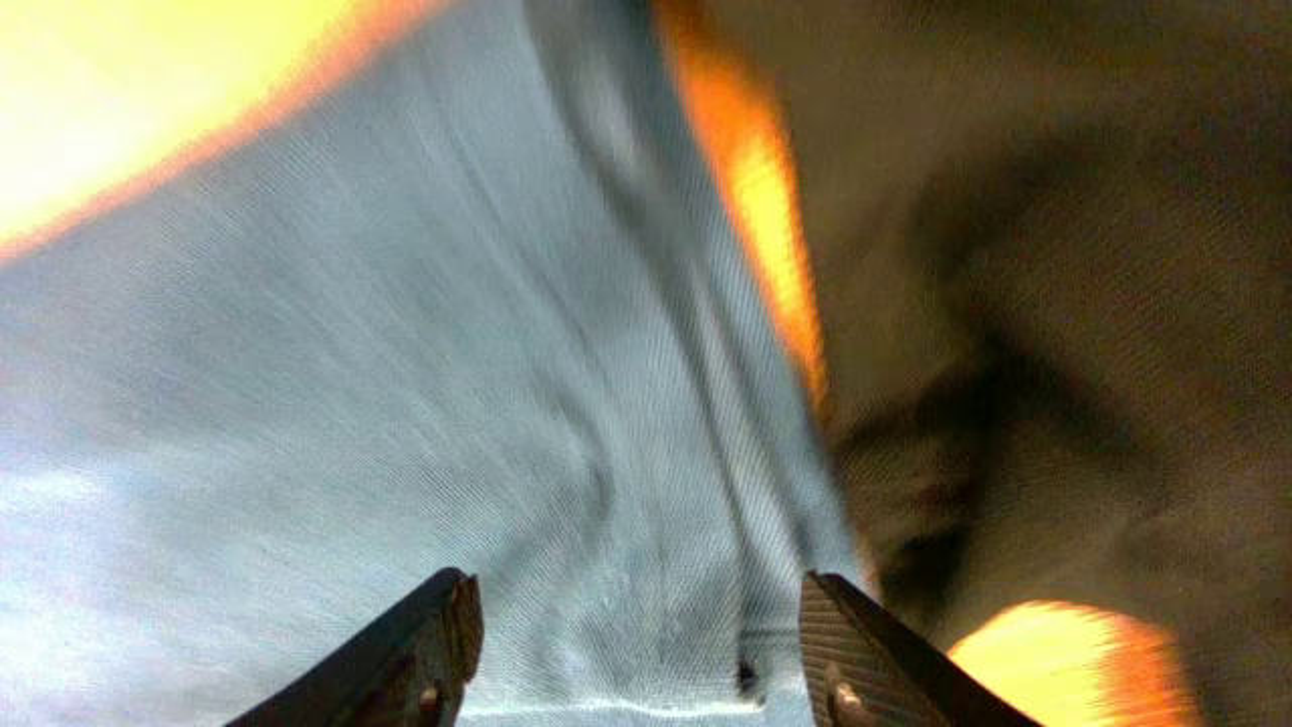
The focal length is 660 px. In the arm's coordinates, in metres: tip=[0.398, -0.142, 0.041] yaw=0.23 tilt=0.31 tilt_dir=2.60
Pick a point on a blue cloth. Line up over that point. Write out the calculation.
Blue cloth: pixel (396, 360)
Where the gripper would land: (682, 496)
Offset right in the picture ~ -0.067 m
Offset up in the picture ~ 0.023 m
Picture right, in the arm's axes = (cos(yaw), sin(yaw)) = (cos(0.23), sin(0.23)) = (0.974, 0.228)
Picture up, in the arm's axes = (-sin(yaw), cos(yaw)) = (-0.228, 0.974)
Move = offset right * picture right + offset up * picture up = -0.067 * (0.974, 0.228) + 0.023 * (-0.228, 0.974) = (-0.071, 0.007) m
Target = tip + move = (0.398, -0.142) + (-0.071, 0.007) = (0.327, -0.135) m
Length of the move = sqrt((-0.071)**2 + 0.007**2) = 0.071 m
Lined up before the move (within 0.02 m)? 0.071 >= 0.02, so no
